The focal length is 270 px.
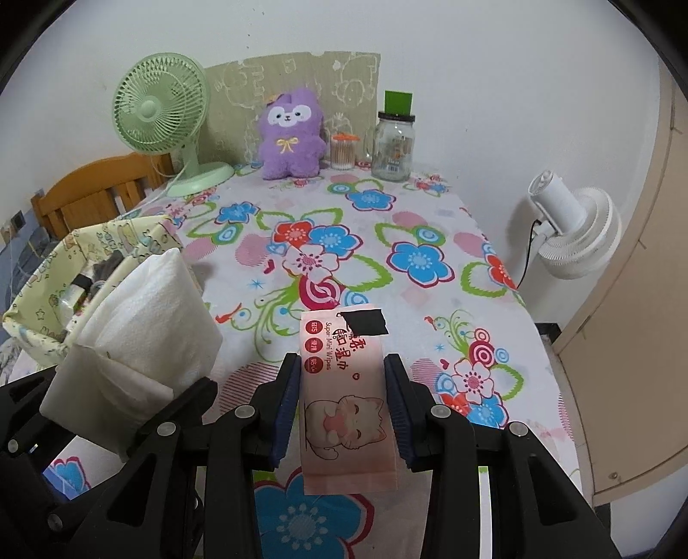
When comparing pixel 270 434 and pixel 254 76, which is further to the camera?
pixel 254 76

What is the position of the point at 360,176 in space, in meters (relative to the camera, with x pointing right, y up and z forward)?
(0.038, 0.243, 0.507)

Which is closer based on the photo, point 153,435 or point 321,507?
point 153,435

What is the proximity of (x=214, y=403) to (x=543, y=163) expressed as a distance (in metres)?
0.891

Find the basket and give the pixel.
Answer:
[39, 309]

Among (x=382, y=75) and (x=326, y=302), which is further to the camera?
(x=382, y=75)

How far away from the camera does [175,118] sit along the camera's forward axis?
12.75 inches

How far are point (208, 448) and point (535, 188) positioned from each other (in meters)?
0.740

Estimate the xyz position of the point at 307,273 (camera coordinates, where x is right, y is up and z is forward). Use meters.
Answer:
(-0.037, 0.023, 0.284)

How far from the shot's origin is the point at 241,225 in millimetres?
355

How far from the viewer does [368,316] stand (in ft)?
0.445

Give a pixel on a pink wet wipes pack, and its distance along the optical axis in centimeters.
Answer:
(344, 404), 10.8 centimeters

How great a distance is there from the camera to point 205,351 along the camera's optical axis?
0.109 meters

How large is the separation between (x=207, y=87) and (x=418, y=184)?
1.504 ft

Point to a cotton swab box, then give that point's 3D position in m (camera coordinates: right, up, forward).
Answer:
(343, 150), at (0.003, 0.306, 0.506)

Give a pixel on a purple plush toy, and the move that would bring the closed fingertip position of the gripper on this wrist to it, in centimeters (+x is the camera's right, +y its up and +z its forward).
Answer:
(293,133), offset (-9.8, 35.5, 31.8)

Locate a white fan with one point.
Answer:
[572,223]

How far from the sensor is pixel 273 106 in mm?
450

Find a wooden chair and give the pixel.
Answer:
[90, 193]

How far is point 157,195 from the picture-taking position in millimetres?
487

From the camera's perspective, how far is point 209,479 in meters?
0.048

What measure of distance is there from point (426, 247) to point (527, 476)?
12.17 inches

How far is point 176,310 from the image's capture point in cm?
8.9
